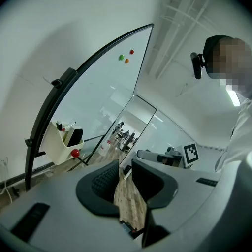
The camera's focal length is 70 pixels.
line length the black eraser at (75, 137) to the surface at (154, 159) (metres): 0.3
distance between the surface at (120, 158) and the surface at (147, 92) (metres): 2.7
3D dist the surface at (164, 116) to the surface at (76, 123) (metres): 2.5
